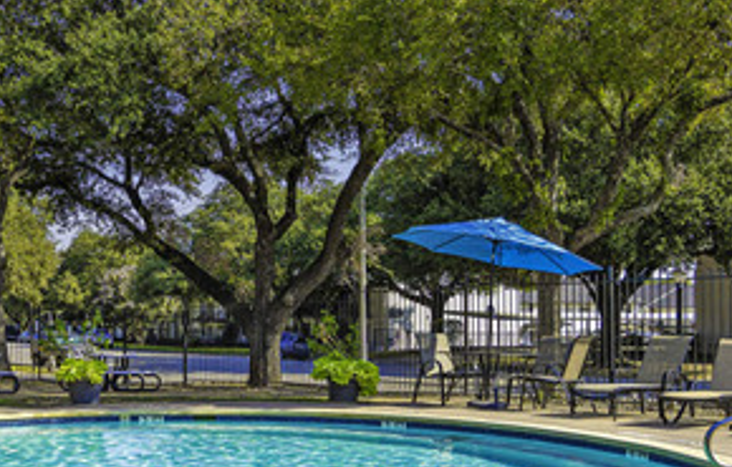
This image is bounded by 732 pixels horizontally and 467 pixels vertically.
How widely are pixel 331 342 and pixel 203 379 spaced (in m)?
6.48

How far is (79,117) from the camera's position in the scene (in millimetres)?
18374

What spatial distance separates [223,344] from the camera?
183 feet

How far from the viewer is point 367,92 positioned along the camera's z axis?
679 inches

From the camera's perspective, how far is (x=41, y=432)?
12433 mm

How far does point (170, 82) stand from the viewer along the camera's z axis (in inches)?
709

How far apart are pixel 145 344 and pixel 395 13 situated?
45.4 metres

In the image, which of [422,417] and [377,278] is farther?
[377,278]

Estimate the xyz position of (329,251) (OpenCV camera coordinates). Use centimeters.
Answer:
(-84, 40, 2052)

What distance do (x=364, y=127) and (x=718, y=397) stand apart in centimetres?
1018

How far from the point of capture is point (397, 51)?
16.8 m

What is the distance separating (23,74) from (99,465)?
36.6ft

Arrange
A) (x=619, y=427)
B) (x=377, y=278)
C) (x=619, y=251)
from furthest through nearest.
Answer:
(x=377, y=278)
(x=619, y=251)
(x=619, y=427)

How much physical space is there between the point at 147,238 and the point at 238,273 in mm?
27640

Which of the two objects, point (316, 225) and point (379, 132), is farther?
point (316, 225)

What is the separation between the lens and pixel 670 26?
1526 cm

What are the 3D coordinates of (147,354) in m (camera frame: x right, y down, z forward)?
(-10.22, 5.64, 42.75)

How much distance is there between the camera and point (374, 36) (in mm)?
16568

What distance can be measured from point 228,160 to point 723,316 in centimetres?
2881

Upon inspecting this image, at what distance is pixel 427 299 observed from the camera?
4423 centimetres

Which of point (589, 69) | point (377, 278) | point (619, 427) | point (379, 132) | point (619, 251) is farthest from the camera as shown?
point (377, 278)

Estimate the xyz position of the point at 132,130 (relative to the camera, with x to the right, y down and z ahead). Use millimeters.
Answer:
(-4855, -2160, 19266)

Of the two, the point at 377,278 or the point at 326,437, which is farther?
the point at 377,278
